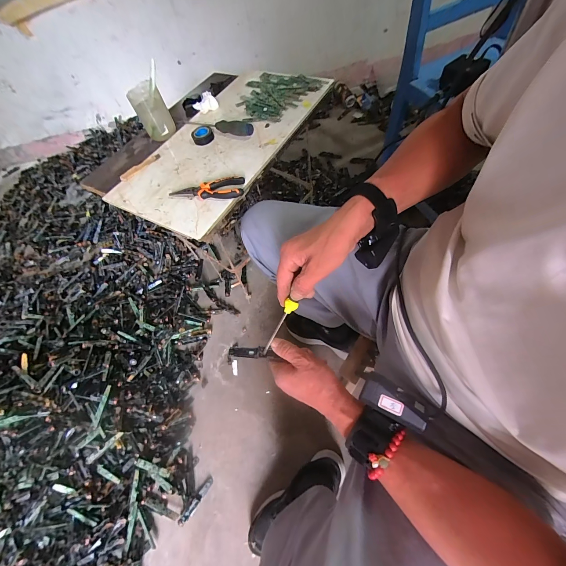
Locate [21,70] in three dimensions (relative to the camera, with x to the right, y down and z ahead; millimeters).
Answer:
(-1086, -882, 1112)

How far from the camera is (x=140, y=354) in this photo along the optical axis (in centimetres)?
83.3

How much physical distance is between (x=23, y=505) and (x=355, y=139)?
1572 mm

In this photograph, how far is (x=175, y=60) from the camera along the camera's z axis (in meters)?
1.14

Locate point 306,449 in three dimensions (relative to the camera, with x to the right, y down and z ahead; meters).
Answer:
(0.061, 0.434, 0.697)

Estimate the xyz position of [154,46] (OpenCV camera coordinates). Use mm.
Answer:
(-527, -967, 1095)

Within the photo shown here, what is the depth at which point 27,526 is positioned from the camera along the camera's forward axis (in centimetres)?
59.6

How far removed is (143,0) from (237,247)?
89.8cm

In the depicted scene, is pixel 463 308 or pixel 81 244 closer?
pixel 463 308

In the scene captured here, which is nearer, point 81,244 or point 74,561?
point 74,561

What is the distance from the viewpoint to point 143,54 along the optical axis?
1.13 meters

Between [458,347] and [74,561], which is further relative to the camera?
[74,561]

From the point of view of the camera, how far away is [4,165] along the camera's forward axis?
1392mm

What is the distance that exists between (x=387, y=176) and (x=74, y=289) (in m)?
1.14

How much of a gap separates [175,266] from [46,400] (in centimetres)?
53.3

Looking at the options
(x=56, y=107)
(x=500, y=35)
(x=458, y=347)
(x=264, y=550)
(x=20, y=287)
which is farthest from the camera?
(x=56, y=107)

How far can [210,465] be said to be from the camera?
0.71m

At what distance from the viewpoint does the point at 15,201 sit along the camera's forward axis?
125.3 centimetres

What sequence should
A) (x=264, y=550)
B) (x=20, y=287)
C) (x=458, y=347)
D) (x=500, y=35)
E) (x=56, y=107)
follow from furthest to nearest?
(x=56, y=107) → (x=20, y=287) → (x=500, y=35) → (x=264, y=550) → (x=458, y=347)

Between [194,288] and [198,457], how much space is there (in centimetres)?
52.7

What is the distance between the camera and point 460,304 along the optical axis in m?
0.28

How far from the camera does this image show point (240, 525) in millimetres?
638

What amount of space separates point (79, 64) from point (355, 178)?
1256mm
